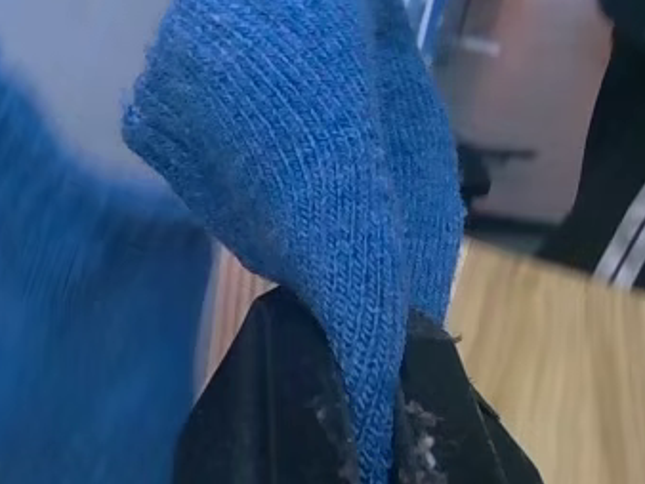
Prompt: Camera distance of point <306, 345>?
Response: 72 mm

Prompt: What's the camera's distance to the blue sock at <321, 174>?
Response: 79 mm

Prompt: Any idea how far the blue sock at <321, 174> is from point <529, 363>?
Response: 366 mm

Prompt: How far away from the viewer does point <556, 338> sit?
Response: 438 mm

Prompt: In terms of distance to the camera, which is greater: point <535, 374> or point <432, 439>?
Response: Point <535, 374>

Prompt: From this vantage point, how far off is point <529, 363>?
Response: 419 mm

Prompt: When you look at this picture and think about how far things are from the camera, which would you say is nearer, point <395, 210> or point <548, 294>?
Response: Point <395, 210>

